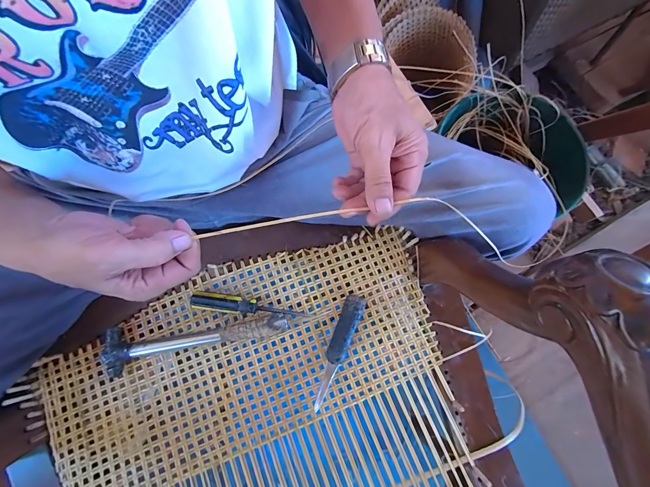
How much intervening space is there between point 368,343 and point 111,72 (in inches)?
15.26

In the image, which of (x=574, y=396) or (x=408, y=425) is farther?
(x=574, y=396)

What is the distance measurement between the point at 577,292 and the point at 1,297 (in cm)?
54.3

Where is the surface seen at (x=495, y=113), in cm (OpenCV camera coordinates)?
(38.1, -29.1, 63.5)

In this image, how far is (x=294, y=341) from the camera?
38.6 cm

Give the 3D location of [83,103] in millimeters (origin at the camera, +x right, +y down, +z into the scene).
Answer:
(-202, -118, 239)

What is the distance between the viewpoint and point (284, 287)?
403mm

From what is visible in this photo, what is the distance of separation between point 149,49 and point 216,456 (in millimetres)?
429

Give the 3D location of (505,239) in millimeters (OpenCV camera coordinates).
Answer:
(211, -5, 334)

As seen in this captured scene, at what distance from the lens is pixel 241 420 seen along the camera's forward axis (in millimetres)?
361

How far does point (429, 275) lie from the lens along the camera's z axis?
1.253 ft

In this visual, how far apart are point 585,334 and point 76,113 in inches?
16.12

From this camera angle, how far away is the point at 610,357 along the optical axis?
157 millimetres

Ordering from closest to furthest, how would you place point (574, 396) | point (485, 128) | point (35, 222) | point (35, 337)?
point (35, 222) → point (35, 337) → point (485, 128) → point (574, 396)

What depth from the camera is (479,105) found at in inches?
23.73

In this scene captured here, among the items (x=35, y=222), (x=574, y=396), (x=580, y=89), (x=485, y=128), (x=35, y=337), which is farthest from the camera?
(x=580, y=89)

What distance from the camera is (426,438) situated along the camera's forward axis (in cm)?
36.1

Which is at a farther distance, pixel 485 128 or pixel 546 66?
pixel 546 66

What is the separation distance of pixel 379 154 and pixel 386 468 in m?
0.371

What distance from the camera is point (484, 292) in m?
0.274

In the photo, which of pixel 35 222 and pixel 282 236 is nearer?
pixel 35 222

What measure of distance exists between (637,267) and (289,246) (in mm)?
345

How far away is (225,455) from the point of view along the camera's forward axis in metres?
0.351
